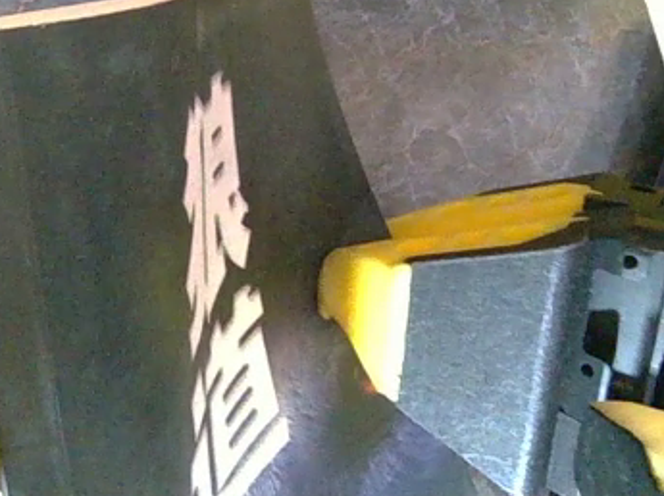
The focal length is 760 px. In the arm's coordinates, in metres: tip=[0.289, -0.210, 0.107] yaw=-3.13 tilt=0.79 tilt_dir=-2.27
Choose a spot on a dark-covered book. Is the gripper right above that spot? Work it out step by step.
Dark-covered book: pixel (54, 164)
Spot straight below the gripper: (55, 358)
Error right in the image ≈ -0.027 m
Error up in the image ≈ 0.035 m
Image right, in the arm's axes = (cos(yaw), sin(yaw)) = (cos(-3.13), sin(-3.13)) = (-1.000, -0.012)
Image up, in the arm's axes = (-sin(yaw), cos(yaw)) = (0.012, -1.000)
Move = error right · image right + error up · image up = -0.027 · (-1.000, -0.012) + 0.035 · (0.012, -1.000) = (0.027, -0.035) m
New position = tip + move = (0.289, -0.210) + (0.027, -0.035) = (0.316, -0.245) m
Length of the move = √(0.027² + (-0.035)²) = 0.044 m
Lined up (within 0.02 m)? 0.044 ≥ 0.02, so no
